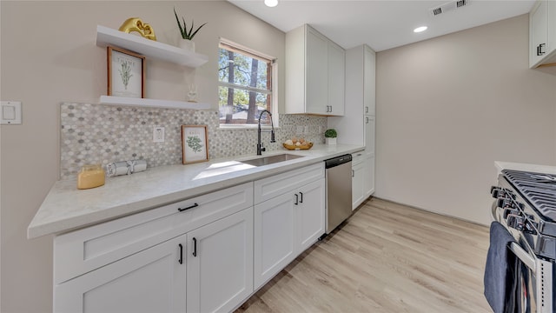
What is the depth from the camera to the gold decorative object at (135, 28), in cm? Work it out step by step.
Opposite edges: (119, 27), (156, 38)
Real size parallel to the image plane: about 24.7 cm
Apparent size = sqrt((156 - 119)^2 + (38 - 27)^2) = 39 px
Focal length: about 200 px
Distance = focal length * real size / apparent size = 200 * 24.7 / 39 = 126.7 cm
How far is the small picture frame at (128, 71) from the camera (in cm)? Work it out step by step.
Opposite edges: (124, 49), (124, 97)
Real size parallel to the image plane: about 30.7 cm
Apparent size = 97 - 49 = 48 px
Distance = focal length * real size / apparent size = 200 * 30.7 / 48 = 127.9 cm
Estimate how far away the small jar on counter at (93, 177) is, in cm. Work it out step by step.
Opposite edges: (77, 177), (105, 177)
Real size parallel to the image plane: about 14.0 cm
Apparent size = 105 - 77 = 28 px
Distance = focal length * real size / apparent size = 200 * 14.0 / 28 = 100.0 cm
